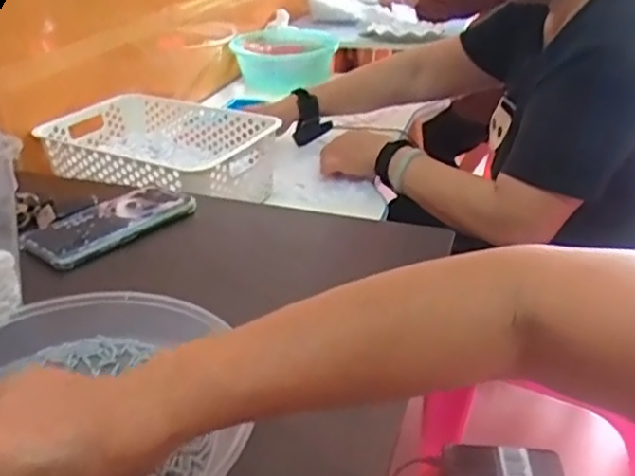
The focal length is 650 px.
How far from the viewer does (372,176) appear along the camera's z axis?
40.61 inches

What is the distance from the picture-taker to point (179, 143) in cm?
106.1

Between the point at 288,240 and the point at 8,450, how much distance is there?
0.363 m

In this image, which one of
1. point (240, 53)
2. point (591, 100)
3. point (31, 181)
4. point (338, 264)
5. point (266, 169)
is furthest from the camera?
point (240, 53)

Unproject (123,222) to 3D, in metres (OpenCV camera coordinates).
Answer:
(-0.198, -0.016, 0.665)

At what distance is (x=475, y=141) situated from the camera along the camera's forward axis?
184.9 cm

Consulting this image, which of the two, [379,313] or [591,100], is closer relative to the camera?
[379,313]

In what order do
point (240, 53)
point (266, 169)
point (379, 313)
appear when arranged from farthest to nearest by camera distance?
point (240, 53)
point (266, 169)
point (379, 313)

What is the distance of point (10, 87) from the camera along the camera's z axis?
1508mm

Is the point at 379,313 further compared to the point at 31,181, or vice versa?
the point at 31,181

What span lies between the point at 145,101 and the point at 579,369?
2.991 feet

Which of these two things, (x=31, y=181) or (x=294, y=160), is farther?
(x=294, y=160)

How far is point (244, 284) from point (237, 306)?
1.00 inches

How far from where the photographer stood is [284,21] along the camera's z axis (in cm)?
178.7

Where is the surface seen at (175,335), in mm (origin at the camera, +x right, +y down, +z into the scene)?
(-106, 72, 484)

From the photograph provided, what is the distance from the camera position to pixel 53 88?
4.995ft

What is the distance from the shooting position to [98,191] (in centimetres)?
76.1

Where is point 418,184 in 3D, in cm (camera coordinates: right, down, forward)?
(14.2, -7.6, 91.8)

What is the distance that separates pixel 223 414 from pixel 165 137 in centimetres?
80.6

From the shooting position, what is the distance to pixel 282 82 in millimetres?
1519

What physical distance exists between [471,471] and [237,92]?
1.144 meters

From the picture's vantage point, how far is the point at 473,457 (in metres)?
0.733

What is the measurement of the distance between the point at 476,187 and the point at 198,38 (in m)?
1.153
